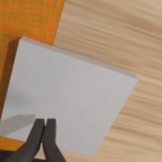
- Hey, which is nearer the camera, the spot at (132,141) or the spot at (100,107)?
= spot at (100,107)
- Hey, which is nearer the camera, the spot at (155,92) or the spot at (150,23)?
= spot at (150,23)
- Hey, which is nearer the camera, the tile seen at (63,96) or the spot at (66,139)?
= tile seen at (63,96)
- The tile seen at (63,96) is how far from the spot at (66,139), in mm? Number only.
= 56
